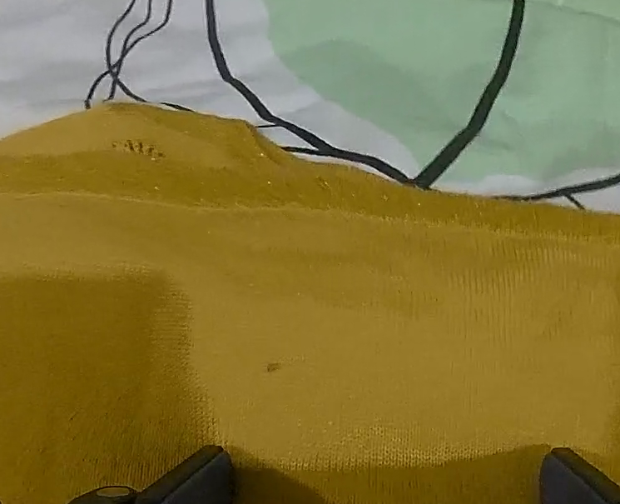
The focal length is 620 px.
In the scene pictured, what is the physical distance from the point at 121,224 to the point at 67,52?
0.377ft

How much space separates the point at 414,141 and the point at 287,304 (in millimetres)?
80

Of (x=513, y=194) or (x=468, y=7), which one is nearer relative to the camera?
(x=513, y=194)

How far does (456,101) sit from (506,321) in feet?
0.31

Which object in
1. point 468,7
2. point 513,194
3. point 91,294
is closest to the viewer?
point 91,294

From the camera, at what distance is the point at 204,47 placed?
24.3 centimetres

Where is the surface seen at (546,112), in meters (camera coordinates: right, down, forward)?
(0.085, -0.052, 0.212)

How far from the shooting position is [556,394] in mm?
142

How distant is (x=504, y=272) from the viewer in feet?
0.53

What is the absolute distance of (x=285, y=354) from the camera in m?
0.15

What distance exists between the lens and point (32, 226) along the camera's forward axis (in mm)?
175

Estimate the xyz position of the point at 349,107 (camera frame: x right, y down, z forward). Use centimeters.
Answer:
(1.3, -5.1, 21.6)

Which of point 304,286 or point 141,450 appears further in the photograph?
point 304,286

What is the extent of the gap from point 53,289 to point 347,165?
0.320 feet

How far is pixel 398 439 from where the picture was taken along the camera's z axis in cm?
13.7

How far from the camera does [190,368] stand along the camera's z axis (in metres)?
0.15

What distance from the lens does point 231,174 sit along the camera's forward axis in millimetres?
188

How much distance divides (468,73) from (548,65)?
0.107ft

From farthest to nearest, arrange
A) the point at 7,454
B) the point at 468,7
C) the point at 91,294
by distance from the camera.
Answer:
the point at 468,7
the point at 91,294
the point at 7,454

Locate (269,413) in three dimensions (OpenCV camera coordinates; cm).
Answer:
(-1.0, 3.7, 14.1)

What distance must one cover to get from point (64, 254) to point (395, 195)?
3.79 inches

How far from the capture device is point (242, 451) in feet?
0.45

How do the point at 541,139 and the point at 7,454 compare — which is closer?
the point at 7,454
